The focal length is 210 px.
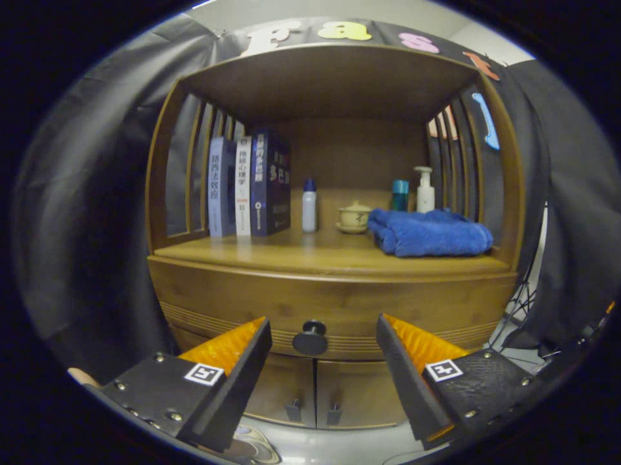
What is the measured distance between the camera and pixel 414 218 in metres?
0.308

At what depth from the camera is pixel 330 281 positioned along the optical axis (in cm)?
21.6

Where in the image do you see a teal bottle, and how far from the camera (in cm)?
(400, 195), 45.7 cm

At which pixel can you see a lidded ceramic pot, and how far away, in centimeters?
(354, 217), 45.6 centimeters

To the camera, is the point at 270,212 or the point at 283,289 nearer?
the point at 283,289

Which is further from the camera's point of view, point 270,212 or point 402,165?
point 402,165

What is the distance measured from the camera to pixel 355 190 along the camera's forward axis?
22.06 inches

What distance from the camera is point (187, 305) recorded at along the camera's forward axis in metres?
0.261

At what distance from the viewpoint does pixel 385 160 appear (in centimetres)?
53.3

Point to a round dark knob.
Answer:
[311, 337]

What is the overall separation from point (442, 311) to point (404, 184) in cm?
35.5

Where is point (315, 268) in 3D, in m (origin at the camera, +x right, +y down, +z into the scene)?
(0.006, 0.046, 0.232)

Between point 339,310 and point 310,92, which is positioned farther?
point 310,92

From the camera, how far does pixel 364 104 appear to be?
0.432 meters

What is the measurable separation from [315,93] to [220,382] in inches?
21.78

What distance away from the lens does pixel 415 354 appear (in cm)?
8.3

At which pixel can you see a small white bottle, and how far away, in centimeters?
(309, 205), 48.5 centimeters

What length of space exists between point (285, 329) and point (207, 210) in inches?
13.40

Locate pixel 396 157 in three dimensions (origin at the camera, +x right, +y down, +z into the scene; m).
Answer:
(0.236, -0.246, 0.526)

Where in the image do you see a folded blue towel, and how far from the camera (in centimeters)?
(430, 232), 24.7 centimeters

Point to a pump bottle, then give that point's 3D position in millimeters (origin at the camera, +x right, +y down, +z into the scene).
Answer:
(424,189), at (270, -121, 445)

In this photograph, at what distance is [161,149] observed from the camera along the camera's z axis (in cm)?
26.7

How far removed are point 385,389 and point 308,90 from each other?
2.250 ft
